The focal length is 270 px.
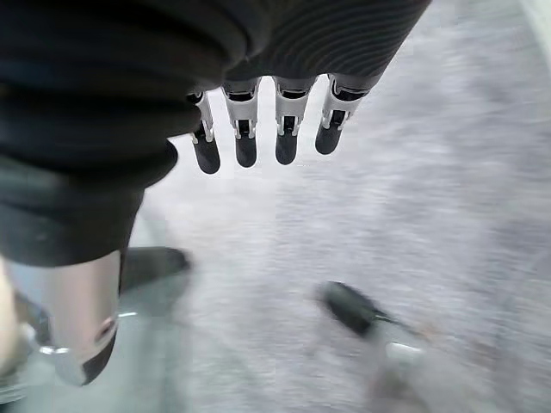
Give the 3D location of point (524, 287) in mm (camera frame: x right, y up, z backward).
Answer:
(467, -120, -486)

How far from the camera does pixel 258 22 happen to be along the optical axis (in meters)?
0.062

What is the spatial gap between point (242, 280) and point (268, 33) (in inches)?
24.14

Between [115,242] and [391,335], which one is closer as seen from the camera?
[115,242]

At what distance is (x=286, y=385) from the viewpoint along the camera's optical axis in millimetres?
553

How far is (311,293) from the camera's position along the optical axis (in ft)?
1.962

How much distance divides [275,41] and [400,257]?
0.579m

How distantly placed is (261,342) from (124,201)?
59.8 cm

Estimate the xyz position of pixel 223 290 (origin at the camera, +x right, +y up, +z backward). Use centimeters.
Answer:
(-9.8, -16.9, -65.6)

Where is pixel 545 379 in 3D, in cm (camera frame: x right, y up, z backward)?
(45.9, -25.9, -43.4)

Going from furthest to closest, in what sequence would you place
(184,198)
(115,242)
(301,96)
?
1. (184,198)
2. (301,96)
3. (115,242)

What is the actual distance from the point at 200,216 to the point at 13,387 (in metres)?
0.500

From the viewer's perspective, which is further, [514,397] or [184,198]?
[184,198]

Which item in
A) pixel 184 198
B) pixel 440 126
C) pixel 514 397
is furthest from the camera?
pixel 184 198

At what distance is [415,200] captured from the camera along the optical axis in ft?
1.963

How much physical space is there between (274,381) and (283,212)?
373 mm

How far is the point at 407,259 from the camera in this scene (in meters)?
0.563

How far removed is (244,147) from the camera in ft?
0.584

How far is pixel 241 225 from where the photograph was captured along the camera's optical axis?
27.45 inches

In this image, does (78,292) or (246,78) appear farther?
(246,78)

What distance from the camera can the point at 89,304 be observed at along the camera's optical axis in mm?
70

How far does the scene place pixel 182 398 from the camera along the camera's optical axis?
1.984 ft
